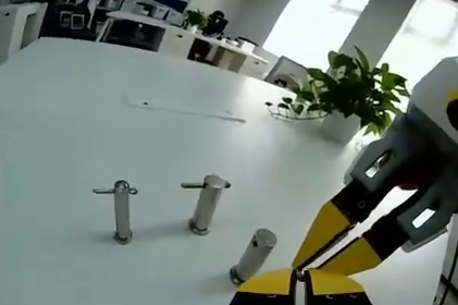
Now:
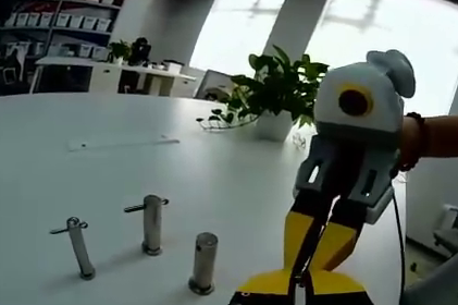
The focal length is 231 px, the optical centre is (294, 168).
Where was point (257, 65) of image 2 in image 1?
[335, 63]
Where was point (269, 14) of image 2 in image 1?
[350, 14]
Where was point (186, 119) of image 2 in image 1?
[255, 100]
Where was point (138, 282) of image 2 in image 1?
[176, 259]
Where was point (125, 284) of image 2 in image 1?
[161, 258]
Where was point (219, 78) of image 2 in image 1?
[291, 67]
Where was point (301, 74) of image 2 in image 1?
[378, 82]
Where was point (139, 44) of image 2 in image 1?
[216, 16]
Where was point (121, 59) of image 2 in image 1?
[195, 27]
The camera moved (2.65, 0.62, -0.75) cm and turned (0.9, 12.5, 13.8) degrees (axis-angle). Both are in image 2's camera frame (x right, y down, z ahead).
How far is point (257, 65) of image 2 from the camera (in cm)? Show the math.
Match in image 1: (335, 63)
Lens distortion: too large to triangulate
Estimated depth: about 82.8 cm
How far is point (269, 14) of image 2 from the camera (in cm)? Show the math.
Match in image 1: (350, 14)
Lens distortion: too large to triangulate
Estimated depth: about 294.4 cm
